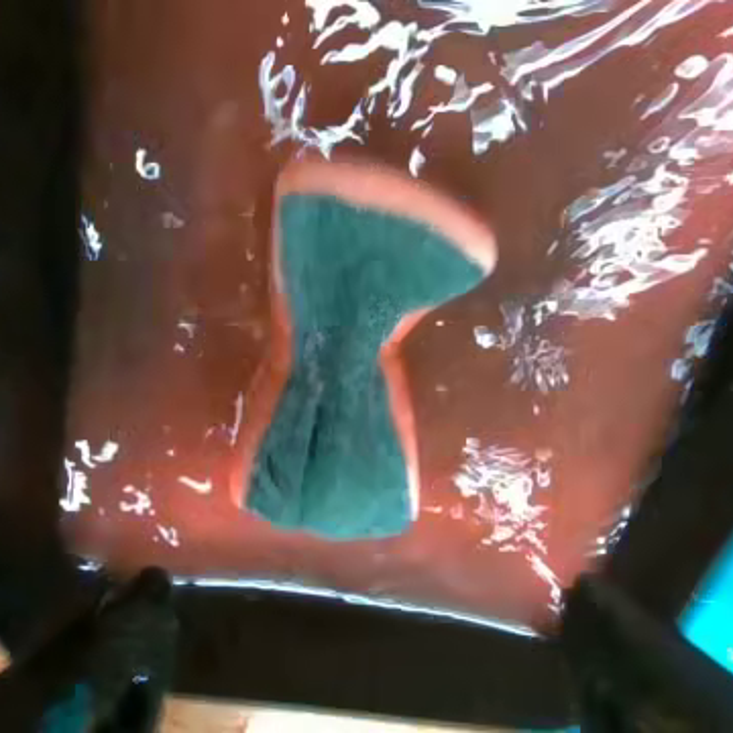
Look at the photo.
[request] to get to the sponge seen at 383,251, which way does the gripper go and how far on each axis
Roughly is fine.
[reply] Right by 0 centimetres, then up by 3 centimetres, then forward by 7 centimetres.
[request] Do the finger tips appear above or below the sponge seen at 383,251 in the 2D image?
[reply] Below.
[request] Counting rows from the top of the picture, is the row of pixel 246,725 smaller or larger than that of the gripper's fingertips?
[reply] Larger.
